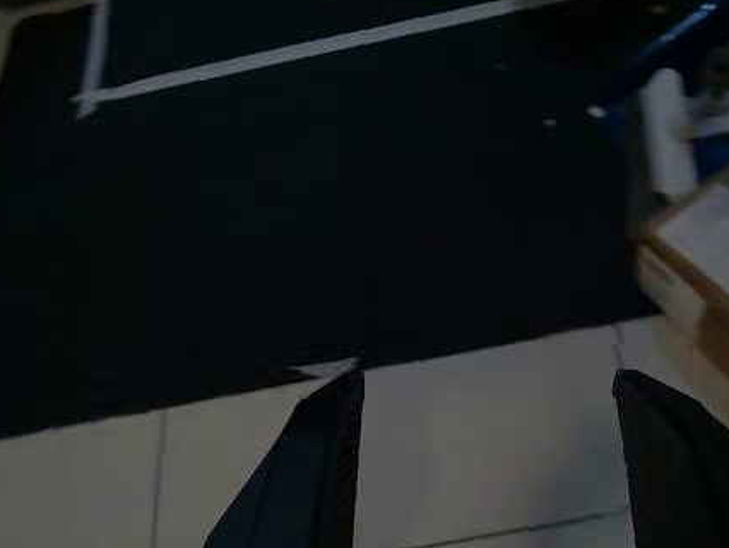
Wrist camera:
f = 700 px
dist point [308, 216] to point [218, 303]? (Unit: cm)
17 centimetres or so.
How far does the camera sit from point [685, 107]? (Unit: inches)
34 inches, roughly.
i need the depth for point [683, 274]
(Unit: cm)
Looks like 70 centimetres.
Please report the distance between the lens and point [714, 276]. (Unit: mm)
Roughly 678 millimetres.
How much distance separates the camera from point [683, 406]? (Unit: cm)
It's about 9 centimetres away.
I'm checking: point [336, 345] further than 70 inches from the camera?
no
